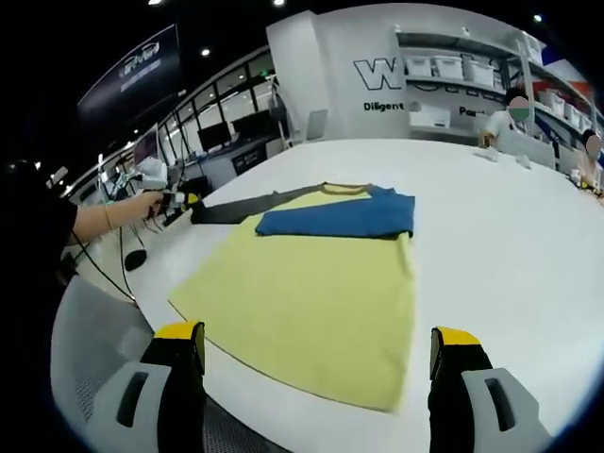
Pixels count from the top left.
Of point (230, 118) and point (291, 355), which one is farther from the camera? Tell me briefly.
Farther: point (230, 118)
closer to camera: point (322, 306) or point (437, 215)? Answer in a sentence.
That would be point (322, 306).
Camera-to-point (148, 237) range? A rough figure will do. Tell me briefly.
53 cm from the camera.
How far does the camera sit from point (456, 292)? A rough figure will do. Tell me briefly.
19 cm, roughly.
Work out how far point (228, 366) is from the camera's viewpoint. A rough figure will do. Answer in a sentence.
That's 17 cm.
